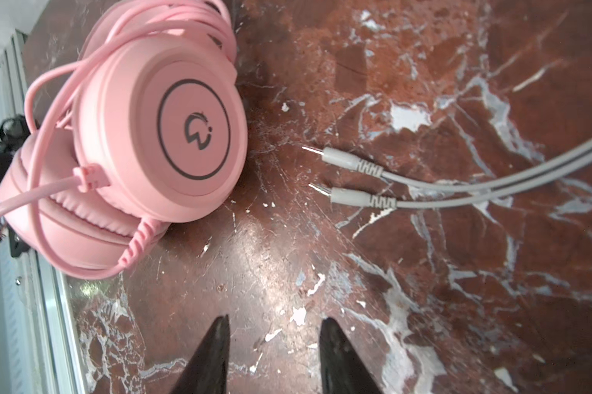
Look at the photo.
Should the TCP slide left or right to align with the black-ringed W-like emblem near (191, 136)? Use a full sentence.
Compared with the jaws, the black-ringed W-like emblem near (191, 136) is off to the left.

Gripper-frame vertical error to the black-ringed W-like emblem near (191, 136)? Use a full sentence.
The gripper's vertical error to the black-ringed W-like emblem near (191, 136), expressed in its own frame, is 42 mm up.

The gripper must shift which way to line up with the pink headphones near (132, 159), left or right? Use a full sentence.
To line up with the pink headphones near (132, 159), the gripper must shift left.

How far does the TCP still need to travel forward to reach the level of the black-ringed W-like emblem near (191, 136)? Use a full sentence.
The fingertips would draw even with the black-ringed W-like emblem near (191, 136) after a forward move of 78 mm.

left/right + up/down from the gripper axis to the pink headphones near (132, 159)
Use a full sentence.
The in-plane displacement from the gripper axis to the pink headphones near (132, 159) amounts to 60 mm left and 42 mm up.

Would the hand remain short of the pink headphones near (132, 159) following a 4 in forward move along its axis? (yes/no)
No.

